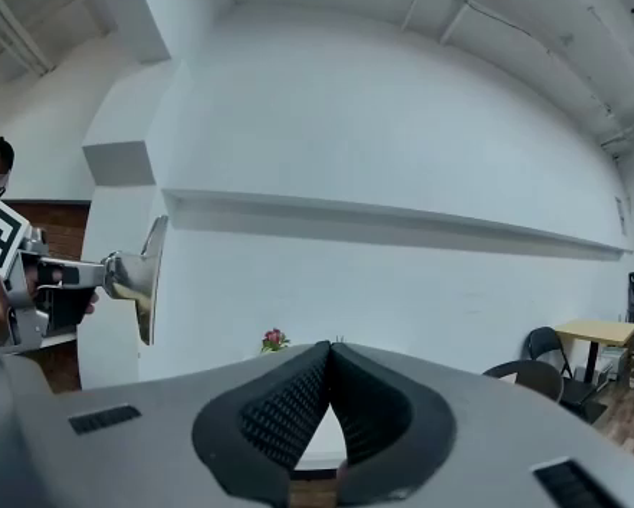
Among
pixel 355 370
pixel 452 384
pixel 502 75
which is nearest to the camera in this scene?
pixel 452 384

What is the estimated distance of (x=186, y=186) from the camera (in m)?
0.611

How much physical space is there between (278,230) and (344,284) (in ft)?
0.991

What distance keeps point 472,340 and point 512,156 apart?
957 mm

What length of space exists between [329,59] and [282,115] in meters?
0.374

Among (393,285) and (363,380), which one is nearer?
(363,380)

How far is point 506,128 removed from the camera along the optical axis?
2.679 ft

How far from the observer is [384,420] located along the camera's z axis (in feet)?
0.226

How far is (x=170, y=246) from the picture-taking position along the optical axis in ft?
2.248

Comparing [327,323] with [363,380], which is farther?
[327,323]

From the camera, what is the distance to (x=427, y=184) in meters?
0.725

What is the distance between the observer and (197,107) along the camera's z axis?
619mm

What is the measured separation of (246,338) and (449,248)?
88.6 centimetres

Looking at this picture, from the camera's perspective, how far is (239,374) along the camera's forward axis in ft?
0.252

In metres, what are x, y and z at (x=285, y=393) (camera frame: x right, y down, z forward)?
(-0.012, 0.053, 0.075)

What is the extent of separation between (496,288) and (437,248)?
434 millimetres

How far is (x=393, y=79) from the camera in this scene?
2.406 ft

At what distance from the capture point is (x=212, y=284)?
2.339 feet

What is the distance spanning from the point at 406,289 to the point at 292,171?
1.999 ft

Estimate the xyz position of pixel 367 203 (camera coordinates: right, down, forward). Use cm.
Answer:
(16.6, -16.5, 69.0)

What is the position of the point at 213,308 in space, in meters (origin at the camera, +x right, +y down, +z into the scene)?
(-0.356, 0.192, 0.712)

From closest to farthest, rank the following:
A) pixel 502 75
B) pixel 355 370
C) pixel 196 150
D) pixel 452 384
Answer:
1. pixel 452 384
2. pixel 355 370
3. pixel 196 150
4. pixel 502 75

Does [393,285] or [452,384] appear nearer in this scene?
[452,384]
